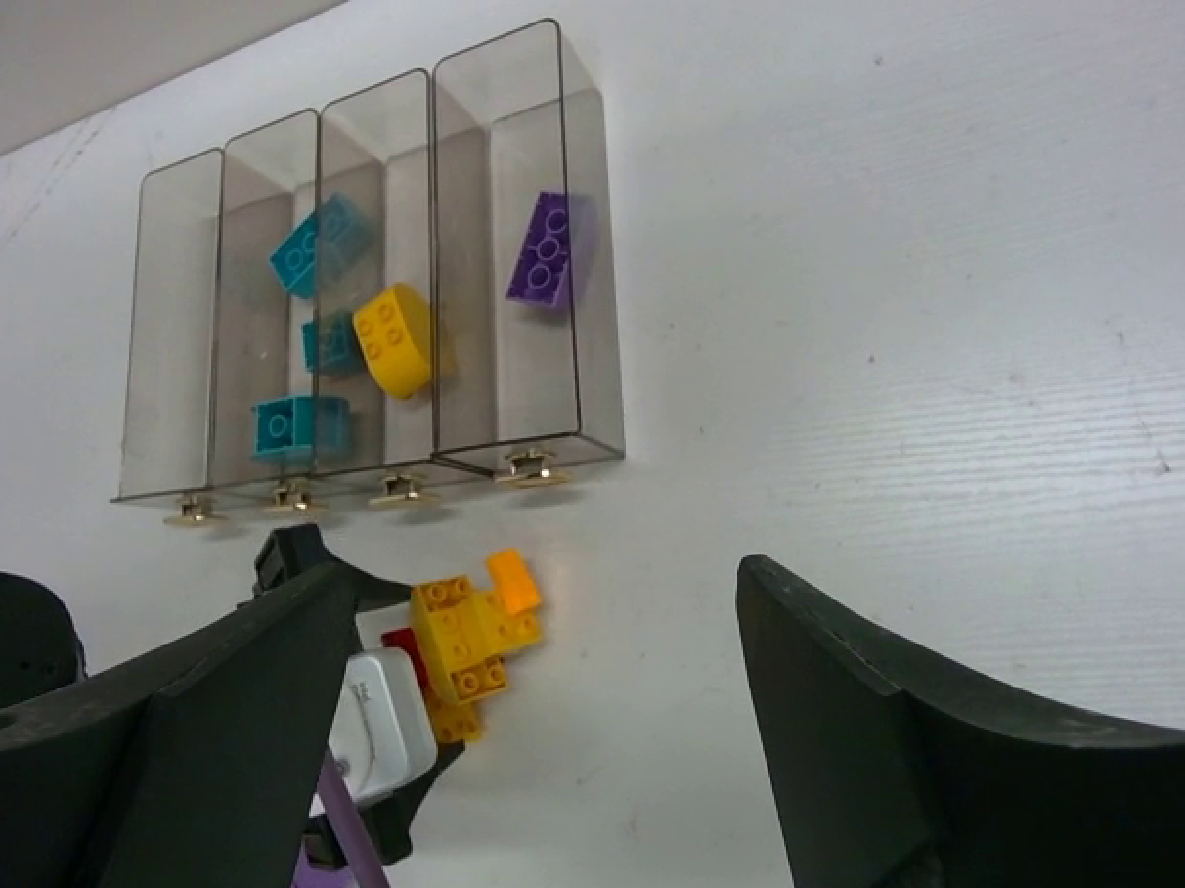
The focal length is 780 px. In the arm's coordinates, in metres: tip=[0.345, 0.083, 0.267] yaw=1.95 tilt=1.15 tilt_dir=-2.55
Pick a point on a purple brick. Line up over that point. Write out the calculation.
Purple brick: pixel (542, 268)
Going straight down, the gripper lands at: (778, 618)
Gap right in the image ≈ -0.108 m
Gap up in the image ≈ 0.188 m
Image right, in the arm's axes = (cos(yaw), sin(yaw)) = (cos(1.95), sin(1.95)) = (-0.370, 0.929)
Image up, in the arm's axes = (-sin(yaw), cos(yaw)) = (-0.929, -0.370)
Move = gap right · image right + gap up · image up = -0.108 · (-0.370, 0.929) + 0.188 · (-0.929, -0.370) = (-0.135, -0.170) m
Goal = tip + move = (0.345, 0.083) + (-0.135, -0.170) = (0.210, -0.087) m
Length of the move = √((-0.135)² + (-0.170)²) = 0.217 m
Lined up to begin with (within 0.02 m)? 0.217 ≥ 0.02, so no
